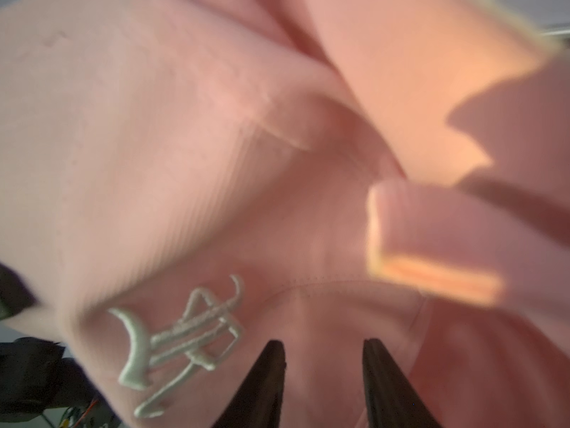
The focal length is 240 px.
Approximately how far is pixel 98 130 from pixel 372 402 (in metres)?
0.106

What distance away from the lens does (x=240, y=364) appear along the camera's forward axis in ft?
0.388

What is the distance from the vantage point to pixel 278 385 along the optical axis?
9.0 cm

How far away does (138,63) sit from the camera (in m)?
0.067

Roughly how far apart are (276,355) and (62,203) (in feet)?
0.273

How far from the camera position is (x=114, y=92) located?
2.77 inches

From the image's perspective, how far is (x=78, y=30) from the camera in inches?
2.79

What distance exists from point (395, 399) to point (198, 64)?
0.320ft

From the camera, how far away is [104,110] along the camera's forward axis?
7.2 centimetres

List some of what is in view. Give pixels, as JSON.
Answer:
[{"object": "pink baseball cap", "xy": [218, 148]}]

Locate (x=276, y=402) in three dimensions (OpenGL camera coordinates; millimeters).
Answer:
(-3, -63, -87)

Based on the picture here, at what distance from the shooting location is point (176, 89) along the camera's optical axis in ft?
0.221

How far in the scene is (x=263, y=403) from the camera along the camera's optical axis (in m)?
0.076

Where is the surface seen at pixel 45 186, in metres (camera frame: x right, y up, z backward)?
(-0.070, 0.008, -0.080)
